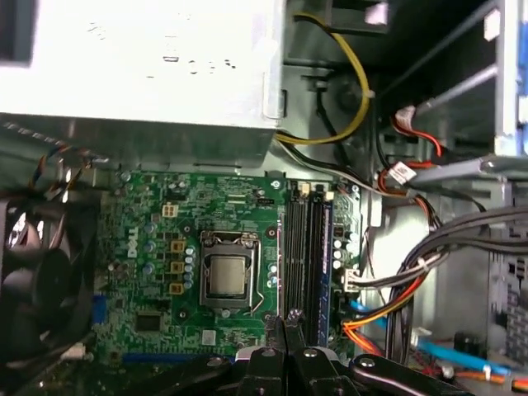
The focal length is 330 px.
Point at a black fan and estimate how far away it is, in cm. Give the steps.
Position in the image: (46, 252)
Endpoints: (48, 202), (48, 357)
Span in the image = 357 − 202 = 155 px
True span ≈ 9.1 cm
Distance from the camera = focal length × true span / span in the image = 330 × 9.1 / 155 = 19.4 cm
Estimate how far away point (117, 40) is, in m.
0.15
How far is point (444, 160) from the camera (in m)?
0.22
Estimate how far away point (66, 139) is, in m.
0.20
